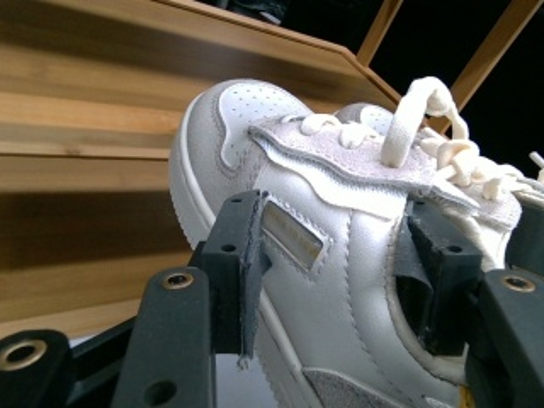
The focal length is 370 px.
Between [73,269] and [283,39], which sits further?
[283,39]

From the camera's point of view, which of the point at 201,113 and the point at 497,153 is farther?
the point at 497,153

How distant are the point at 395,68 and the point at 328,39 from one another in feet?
1.056

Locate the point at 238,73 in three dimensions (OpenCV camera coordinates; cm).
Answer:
(-2.8, -11.1, 31.6)

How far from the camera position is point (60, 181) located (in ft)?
1.247

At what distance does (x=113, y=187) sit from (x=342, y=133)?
33.8cm

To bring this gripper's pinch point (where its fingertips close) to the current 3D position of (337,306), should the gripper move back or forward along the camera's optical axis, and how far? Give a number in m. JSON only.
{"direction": "back", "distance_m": 0.023}

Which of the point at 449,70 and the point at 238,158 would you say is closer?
the point at 238,158

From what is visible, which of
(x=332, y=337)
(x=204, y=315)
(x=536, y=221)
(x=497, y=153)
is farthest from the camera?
(x=497, y=153)

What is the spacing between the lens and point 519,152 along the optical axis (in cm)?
101.2

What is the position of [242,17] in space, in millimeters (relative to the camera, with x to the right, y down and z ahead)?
(-30, -193, 383)

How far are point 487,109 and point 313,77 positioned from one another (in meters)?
0.939

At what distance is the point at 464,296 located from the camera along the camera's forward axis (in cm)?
7.4

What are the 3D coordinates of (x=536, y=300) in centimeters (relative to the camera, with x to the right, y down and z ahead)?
(4.6, 1.7, 6.1)

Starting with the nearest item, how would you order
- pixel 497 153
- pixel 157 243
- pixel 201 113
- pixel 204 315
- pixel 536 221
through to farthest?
pixel 204 315 → pixel 536 221 → pixel 201 113 → pixel 157 243 → pixel 497 153

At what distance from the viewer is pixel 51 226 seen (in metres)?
0.339

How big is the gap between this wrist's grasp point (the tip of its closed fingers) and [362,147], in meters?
0.029

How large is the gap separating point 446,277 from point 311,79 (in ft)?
0.978

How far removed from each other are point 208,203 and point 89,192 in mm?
293

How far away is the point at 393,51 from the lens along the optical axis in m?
1.289

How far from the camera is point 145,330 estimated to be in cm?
5.8

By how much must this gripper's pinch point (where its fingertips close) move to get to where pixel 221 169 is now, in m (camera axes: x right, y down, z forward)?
(-0.034, -0.020, 0.024)

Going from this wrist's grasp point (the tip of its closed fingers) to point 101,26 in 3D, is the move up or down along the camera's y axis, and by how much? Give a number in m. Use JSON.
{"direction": "up", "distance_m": 0.130}

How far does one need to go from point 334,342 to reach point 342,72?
0.360 m

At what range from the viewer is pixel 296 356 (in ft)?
0.307

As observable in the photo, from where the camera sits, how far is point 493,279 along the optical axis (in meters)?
0.067

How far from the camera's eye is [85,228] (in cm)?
35.1
